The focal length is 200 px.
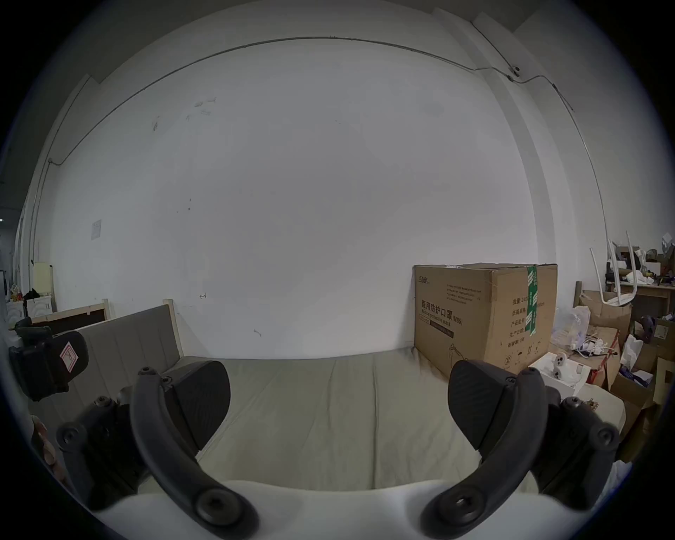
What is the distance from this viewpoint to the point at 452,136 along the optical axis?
108.4 cm

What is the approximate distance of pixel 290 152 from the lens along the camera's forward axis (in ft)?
3.372

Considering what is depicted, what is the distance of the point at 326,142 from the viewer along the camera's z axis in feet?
3.416

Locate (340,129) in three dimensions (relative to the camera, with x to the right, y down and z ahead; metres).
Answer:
(0.017, -0.872, 1.043)

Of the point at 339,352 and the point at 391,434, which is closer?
the point at 391,434

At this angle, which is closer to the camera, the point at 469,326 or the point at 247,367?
the point at 469,326

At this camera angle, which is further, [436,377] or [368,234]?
[368,234]

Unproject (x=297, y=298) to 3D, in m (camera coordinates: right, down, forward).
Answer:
(-0.218, 0.153, 1.061)

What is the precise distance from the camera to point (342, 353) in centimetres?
109.0

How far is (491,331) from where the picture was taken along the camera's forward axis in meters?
0.521

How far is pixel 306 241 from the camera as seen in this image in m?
1.056

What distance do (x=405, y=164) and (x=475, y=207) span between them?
22.83 inches

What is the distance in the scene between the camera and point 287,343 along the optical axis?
106.2 cm

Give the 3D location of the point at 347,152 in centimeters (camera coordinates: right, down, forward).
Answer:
(6.2, -69.8, 105.3)

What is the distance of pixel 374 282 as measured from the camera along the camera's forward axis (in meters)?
1.096

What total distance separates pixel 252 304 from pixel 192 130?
1331 millimetres

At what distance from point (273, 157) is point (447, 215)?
1.124 m

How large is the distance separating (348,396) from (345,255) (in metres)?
0.700

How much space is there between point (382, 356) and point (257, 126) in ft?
5.259

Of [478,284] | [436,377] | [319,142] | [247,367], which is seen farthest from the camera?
[319,142]

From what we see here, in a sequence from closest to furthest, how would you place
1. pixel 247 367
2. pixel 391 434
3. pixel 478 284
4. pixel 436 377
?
pixel 391 434, pixel 478 284, pixel 436 377, pixel 247 367

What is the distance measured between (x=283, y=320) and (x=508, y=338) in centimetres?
106.5

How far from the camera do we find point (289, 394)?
712mm
